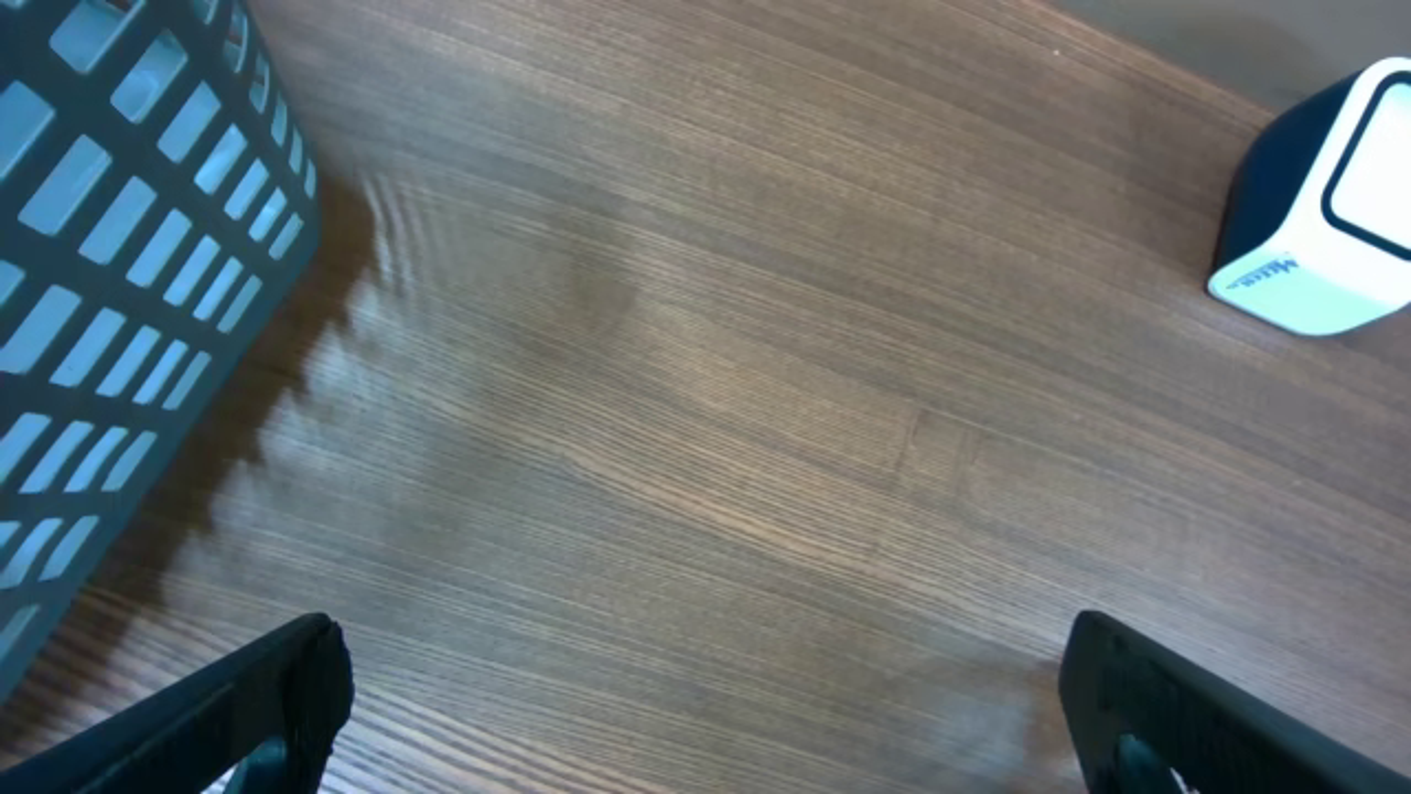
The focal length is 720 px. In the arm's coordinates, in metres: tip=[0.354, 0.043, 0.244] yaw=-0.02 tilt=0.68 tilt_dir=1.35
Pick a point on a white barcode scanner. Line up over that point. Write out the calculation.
White barcode scanner: pixel (1315, 234)
Spot straight below the gripper: (620, 576)
Gap right in the image ≈ 0.353 m
Gap up in the image ≈ 0.175 m
Image right, in the arm's axes = (cos(yaw), sin(yaw)) = (cos(-0.02), sin(-0.02)) = (1.000, -0.020)
Image up, in the arm's axes = (-sin(yaw), cos(yaw)) = (0.020, 1.000)
Move = gap right × image right + gap up × image up = 0.353 × (1.000, -0.020) + 0.175 × (0.020, 1.000) = (0.356, 0.168) m
New position = tip + move = (0.354, 0.043) + (0.356, 0.168) = (0.710, 0.211) m
Length of the move = √(0.356² + 0.168²) = 0.394 m
Lined up before the move (within 0.02 m)? 0.394 ≥ 0.02, so no
